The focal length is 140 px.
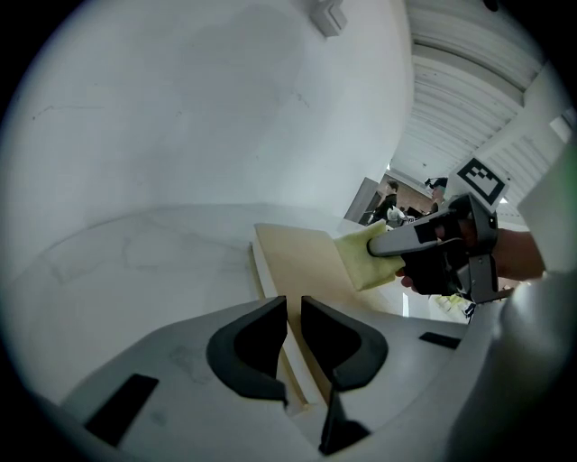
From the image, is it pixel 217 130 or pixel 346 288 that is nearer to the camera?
pixel 346 288

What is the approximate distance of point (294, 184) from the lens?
45.7cm

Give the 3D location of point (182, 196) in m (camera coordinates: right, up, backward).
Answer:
(-0.218, 0.068, -0.228)

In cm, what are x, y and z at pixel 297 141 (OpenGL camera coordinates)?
(1.8, 25.6, -35.3)

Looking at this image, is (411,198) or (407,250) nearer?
(407,250)

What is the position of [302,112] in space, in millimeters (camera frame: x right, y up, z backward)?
(31, 320, -302)

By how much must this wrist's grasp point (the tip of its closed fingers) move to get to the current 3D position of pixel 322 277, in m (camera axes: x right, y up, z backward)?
(0.031, -0.006, -0.052)

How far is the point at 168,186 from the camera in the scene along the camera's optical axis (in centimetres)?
19.7

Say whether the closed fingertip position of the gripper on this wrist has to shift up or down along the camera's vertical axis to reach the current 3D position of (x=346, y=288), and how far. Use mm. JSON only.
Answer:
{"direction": "down", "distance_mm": 22}

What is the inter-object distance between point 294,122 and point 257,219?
0.28 meters

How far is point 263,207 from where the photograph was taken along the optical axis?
0.39 meters

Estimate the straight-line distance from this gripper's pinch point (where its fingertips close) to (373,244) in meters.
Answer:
0.11

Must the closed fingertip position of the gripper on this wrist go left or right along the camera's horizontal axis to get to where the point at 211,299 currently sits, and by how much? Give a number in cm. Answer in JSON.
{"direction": "left", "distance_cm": 9.6}

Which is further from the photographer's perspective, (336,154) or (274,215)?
(336,154)

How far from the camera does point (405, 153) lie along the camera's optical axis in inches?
119.82

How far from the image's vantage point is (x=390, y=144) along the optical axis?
1152 mm

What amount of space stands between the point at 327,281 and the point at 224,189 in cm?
28.5

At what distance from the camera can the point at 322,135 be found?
407mm

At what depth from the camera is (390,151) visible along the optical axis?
1298 mm

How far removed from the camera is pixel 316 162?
1.550 ft

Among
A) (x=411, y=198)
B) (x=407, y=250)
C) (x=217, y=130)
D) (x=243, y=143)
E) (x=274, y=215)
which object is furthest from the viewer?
(x=411, y=198)

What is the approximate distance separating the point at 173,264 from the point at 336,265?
0.737 ft

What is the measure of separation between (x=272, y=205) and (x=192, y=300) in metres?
0.35

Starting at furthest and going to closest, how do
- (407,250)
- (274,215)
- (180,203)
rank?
1. (274,215)
2. (180,203)
3. (407,250)

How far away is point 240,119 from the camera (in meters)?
0.22

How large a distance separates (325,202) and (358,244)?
1.953 ft

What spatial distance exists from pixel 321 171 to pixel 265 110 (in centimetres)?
33.9
